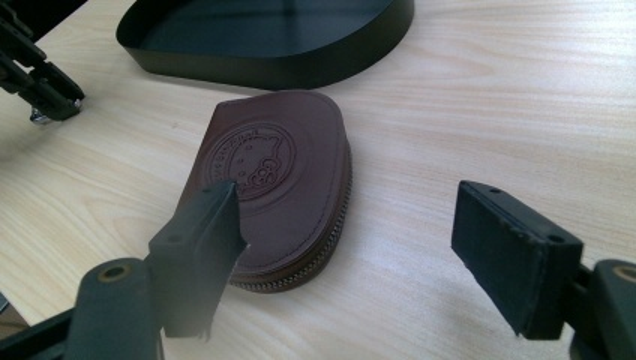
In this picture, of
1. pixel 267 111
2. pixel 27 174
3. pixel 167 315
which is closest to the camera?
pixel 167 315

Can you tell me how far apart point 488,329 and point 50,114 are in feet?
1.226

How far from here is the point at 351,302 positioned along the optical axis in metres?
0.142

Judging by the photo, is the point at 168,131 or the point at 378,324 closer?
the point at 378,324

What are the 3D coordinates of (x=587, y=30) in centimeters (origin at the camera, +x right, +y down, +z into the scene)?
(15.2, -8.4, 18.3)

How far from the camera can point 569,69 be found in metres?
0.173

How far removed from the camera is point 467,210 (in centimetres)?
9.0

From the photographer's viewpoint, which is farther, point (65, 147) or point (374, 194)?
point (65, 147)

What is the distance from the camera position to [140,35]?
1.139 feet

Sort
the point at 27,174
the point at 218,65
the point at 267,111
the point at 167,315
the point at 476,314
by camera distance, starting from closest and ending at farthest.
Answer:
the point at 167,315
the point at 476,314
the point at 267,111
the point at 218,65
the point at 27,174

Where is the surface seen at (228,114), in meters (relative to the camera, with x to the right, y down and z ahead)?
(-0.052, -0.038, 0.191)

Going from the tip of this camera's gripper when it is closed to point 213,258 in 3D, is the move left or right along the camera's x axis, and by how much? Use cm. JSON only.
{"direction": "left", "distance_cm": 3.4}

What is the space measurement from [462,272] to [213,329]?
0.378 ft

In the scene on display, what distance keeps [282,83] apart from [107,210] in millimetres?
148

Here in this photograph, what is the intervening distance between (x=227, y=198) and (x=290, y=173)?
70 mm

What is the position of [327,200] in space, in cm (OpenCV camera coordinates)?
(0.5, 0.9, 14.5)

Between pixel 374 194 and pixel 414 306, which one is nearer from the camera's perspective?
pixel 414 306

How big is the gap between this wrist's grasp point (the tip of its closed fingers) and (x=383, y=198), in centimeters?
5.8

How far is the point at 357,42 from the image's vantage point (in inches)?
8.04

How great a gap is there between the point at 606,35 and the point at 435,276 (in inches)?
6.55

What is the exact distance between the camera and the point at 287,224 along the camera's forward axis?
143 millimetres

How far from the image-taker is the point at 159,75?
303mm

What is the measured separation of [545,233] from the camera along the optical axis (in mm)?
67

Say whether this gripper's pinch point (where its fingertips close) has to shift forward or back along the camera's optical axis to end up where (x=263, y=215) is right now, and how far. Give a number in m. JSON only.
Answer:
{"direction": "forward", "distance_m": 0.036}

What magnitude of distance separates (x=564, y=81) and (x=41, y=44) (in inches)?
24.20

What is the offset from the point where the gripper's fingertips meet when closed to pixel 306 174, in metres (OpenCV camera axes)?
(-0.014, -0.009, 0.042)

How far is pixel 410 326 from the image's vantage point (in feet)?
0.426
